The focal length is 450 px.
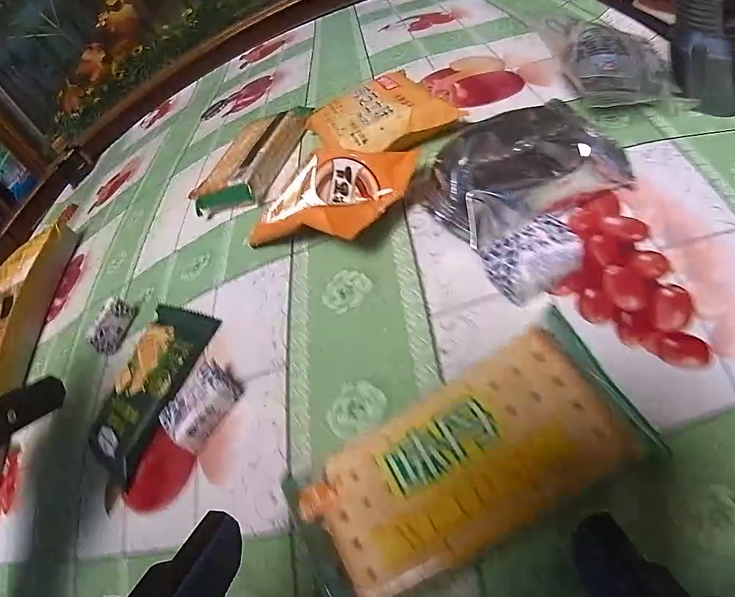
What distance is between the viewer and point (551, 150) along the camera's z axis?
170mm

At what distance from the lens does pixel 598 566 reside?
0.07m

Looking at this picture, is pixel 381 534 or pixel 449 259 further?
pixel 449 259

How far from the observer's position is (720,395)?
4.15 inches

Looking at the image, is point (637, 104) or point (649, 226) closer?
point (649, 226)

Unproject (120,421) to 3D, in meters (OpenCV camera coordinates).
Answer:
(-0.125, 0.055, 0.195)

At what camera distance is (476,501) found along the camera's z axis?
0.10 m

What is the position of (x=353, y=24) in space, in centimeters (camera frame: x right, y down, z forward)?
(-2.4, -34.9, 49.2)

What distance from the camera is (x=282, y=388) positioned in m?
0.17

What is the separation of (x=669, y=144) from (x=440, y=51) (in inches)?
8.58

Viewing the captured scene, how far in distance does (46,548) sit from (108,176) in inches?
20.20

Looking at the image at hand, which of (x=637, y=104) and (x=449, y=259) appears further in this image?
(x=637, y=104)

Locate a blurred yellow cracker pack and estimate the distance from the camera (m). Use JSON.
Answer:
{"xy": [465, 475], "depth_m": 0.107}

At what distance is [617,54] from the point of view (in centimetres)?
17.7

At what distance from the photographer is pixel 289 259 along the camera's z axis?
0.737 feet

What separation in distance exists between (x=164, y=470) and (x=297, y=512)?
0.08 meters

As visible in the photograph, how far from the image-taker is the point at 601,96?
18.7 cm

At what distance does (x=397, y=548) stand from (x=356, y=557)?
1.2 centimetres
